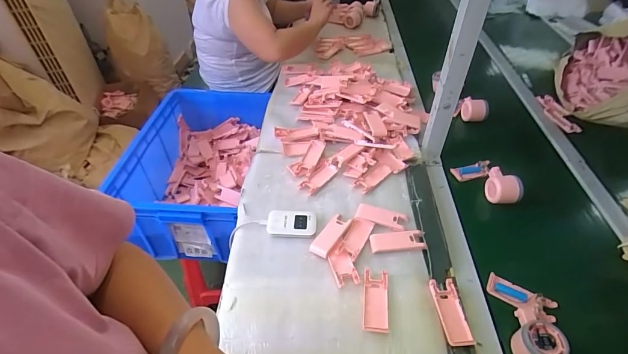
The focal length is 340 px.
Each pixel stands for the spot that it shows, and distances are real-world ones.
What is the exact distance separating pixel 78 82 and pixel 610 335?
246.1cm

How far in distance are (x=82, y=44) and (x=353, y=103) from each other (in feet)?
6.48

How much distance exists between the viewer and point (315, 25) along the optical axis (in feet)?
3.35

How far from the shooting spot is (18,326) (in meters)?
0.18

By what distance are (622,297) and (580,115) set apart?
50.0cm

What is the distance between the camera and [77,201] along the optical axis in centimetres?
26.1

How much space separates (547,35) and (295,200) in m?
1.48

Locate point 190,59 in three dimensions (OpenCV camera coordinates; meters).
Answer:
(-0.955, -0.904, 2.616)

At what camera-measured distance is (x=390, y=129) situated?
0.87m

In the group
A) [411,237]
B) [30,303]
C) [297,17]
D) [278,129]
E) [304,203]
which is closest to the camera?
[30,303]

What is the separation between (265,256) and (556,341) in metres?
0.46

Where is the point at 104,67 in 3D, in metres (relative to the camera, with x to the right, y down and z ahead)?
(-1.351, -0.710, 2.190)

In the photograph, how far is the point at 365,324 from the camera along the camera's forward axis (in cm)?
52.0

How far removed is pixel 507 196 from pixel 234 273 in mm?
566

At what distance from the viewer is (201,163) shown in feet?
3.78

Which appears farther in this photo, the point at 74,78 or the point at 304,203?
the point at 74,78

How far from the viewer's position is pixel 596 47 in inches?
39.55

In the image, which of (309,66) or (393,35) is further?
(393,35)

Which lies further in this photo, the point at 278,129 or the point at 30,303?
the point at 278,129

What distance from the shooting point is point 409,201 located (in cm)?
72.0

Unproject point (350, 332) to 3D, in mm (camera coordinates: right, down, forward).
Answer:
(56, 238, 521)

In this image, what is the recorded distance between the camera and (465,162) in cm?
79.5

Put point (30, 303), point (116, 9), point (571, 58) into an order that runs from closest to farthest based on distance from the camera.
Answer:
point (30, 303) → point (571, 58) → point (116, 9)
